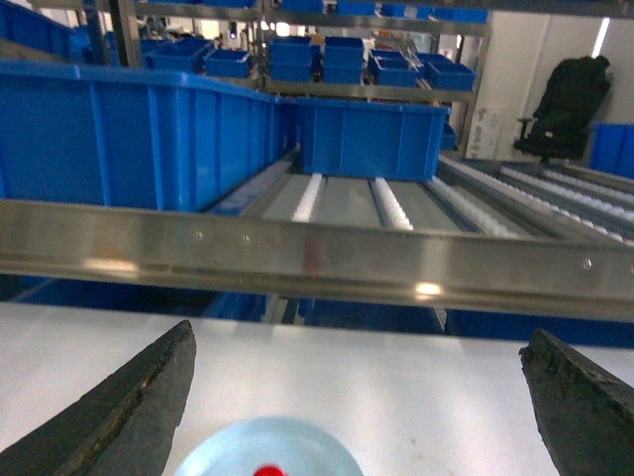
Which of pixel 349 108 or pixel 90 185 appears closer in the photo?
pixel 90 185

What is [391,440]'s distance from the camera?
41.8cm

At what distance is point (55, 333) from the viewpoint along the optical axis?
1.724 feet

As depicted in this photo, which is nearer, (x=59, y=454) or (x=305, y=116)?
(x=59, y=454)

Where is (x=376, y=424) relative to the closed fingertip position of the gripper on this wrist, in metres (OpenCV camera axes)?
(0.049, 0.174, 0.333)

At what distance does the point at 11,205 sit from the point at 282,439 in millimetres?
414

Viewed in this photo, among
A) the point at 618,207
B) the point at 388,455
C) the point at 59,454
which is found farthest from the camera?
the point at 618,207

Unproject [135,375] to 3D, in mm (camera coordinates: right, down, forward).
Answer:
(-37, 25, 76)

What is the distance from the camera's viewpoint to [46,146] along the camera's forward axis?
449 millimetres

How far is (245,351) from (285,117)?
0.712 m

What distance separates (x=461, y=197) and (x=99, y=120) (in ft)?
2.132

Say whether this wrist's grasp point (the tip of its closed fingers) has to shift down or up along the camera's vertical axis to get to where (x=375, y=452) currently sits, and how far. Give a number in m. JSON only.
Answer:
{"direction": "down", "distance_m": 0.189}

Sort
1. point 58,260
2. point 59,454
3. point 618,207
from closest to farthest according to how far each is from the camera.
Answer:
point 59,454, point 58,260, point 618,207

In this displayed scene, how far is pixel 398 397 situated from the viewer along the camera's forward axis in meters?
0.472

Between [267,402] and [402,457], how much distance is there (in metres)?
0.158

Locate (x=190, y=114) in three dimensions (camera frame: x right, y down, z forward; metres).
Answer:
(-0.155, -0.153, 0.458)

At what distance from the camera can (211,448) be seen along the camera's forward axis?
0.380 meters

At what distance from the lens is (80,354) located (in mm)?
495

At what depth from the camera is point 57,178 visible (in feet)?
1.513

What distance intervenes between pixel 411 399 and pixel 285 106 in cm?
79.6

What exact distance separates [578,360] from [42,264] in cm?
57.8

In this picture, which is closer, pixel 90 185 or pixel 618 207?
pixel 90 185

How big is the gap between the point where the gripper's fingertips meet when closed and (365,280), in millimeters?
394

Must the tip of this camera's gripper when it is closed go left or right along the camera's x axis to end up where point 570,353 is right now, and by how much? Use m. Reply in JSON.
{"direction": "right", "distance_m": 0.046}

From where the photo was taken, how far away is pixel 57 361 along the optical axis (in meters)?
0.484

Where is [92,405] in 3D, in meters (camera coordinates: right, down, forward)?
(-0.041, 0.028, 0.069)

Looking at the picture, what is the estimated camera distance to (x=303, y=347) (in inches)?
21.08
